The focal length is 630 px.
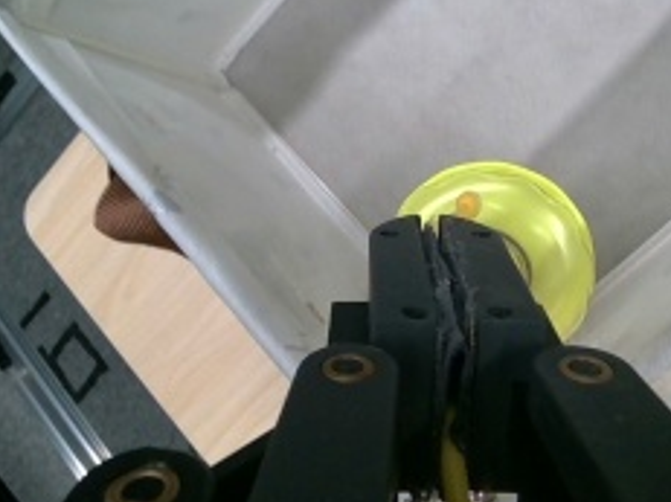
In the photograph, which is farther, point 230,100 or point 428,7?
point 230,100

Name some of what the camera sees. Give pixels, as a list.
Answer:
- yo-yo (559,251)

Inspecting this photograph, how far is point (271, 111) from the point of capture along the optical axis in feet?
1.348

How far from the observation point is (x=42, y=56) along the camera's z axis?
0.786 feet

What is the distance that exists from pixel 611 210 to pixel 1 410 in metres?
1.387

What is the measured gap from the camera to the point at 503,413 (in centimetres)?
8.5

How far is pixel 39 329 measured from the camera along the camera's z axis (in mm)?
1329

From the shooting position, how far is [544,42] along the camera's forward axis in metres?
0.347

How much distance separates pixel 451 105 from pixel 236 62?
0.481ft

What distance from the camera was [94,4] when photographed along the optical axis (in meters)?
0.299

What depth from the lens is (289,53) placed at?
1.319ft

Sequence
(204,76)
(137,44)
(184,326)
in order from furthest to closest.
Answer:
(184,326) → (204,76) → (137,44)

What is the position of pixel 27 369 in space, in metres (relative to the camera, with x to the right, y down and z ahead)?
(-0.631, 0.245, 1.340)

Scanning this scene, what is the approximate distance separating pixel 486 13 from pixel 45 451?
1.310 metres

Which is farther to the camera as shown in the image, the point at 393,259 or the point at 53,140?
the point at 53,140

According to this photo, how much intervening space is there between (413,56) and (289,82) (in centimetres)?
8.3

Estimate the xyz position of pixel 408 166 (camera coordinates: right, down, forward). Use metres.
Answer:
(0.044, -0.051, 0.379)

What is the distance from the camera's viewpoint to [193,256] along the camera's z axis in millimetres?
216
